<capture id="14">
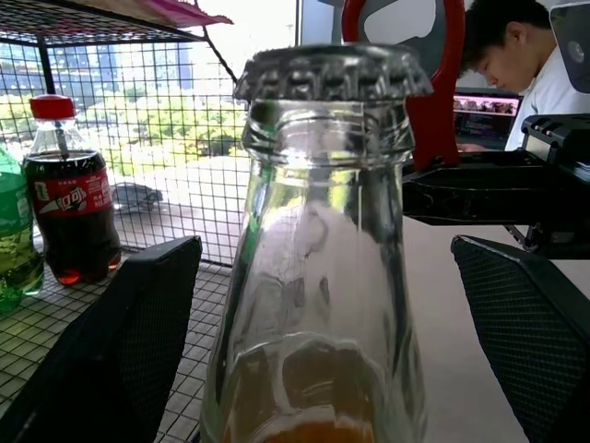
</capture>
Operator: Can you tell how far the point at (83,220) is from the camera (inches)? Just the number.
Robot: 11.6
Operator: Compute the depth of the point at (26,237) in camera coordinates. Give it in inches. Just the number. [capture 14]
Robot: 10.7
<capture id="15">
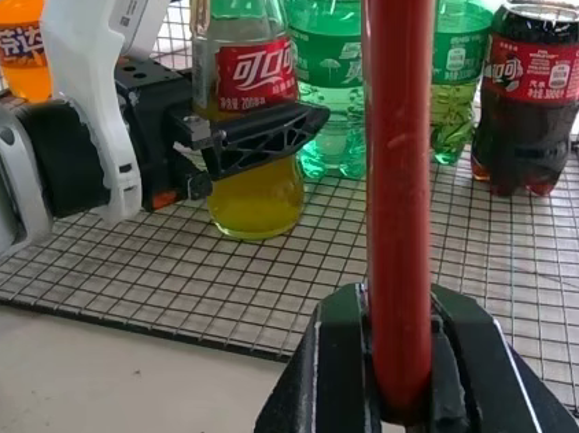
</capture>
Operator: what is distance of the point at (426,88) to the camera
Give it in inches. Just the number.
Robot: 2.5
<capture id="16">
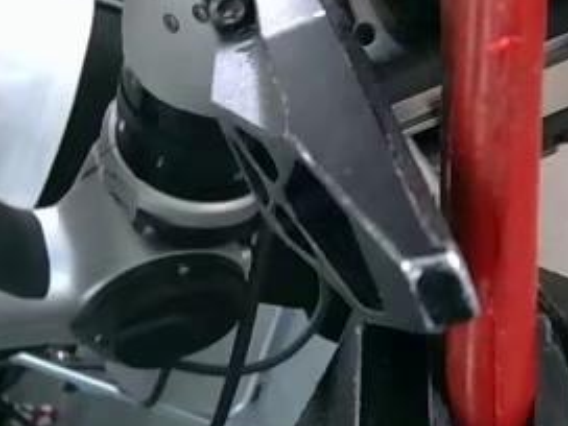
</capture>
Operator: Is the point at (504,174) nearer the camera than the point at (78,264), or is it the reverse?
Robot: point at (504,174)
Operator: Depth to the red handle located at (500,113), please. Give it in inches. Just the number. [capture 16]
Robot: 2.5
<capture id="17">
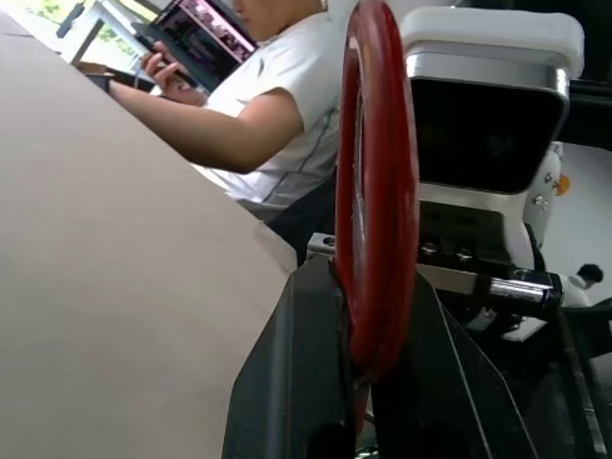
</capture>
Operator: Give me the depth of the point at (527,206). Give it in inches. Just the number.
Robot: 6.7
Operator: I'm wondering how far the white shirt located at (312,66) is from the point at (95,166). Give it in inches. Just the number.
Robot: 23.1
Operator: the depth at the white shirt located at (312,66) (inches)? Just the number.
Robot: 35.3
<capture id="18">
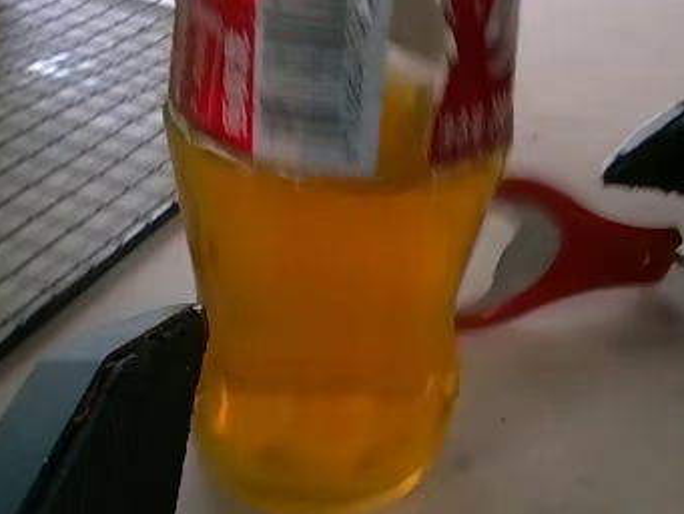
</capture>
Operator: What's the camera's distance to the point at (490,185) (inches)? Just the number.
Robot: 5.4
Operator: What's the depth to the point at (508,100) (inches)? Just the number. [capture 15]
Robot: 12.1
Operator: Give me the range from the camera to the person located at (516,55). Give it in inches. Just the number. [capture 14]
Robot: 34.2
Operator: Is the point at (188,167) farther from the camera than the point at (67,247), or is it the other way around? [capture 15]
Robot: point at (67,247)
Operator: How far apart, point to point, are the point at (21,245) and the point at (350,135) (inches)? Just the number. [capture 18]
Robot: 5.4
